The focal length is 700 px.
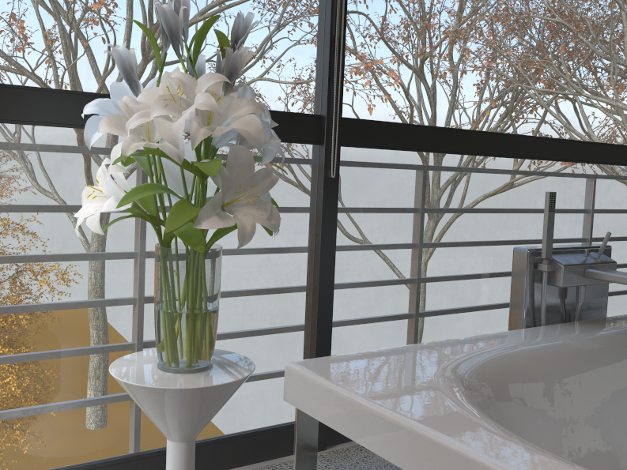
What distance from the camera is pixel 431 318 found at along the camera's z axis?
143 inches

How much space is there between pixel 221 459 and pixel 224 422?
119 centimetres

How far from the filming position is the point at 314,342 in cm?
224

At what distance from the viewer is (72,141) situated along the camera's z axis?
11.0ft

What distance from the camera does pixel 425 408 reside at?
123 centimetres

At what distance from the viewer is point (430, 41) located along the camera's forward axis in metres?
16.0

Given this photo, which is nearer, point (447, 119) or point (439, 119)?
point (439, 119)

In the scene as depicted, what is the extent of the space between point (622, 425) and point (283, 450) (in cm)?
101

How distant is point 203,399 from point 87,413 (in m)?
14.7

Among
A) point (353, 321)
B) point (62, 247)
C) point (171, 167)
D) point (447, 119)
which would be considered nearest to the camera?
point (171, 167)

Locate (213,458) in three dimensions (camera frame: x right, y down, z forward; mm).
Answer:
(-296, 661, 2102)

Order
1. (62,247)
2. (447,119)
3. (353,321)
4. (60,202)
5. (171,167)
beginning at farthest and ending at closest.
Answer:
(447,119), (60,202), (353,321), (62,247), (171,167)

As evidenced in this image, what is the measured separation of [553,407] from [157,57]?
121 centimetres

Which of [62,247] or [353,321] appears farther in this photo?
[353,321]

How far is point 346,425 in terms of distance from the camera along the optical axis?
131 cm

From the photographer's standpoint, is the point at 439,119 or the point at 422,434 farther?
the point at 439,119

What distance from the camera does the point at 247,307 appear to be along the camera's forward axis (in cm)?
336

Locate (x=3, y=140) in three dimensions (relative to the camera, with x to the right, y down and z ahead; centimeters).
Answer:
(-147, -45, 336)

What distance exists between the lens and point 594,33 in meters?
14.4

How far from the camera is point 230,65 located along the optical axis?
1.37 m

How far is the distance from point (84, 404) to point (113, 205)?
3.99 m

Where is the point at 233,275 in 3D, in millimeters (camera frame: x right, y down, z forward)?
(-384, 193, 3395)

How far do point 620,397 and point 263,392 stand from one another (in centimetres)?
186
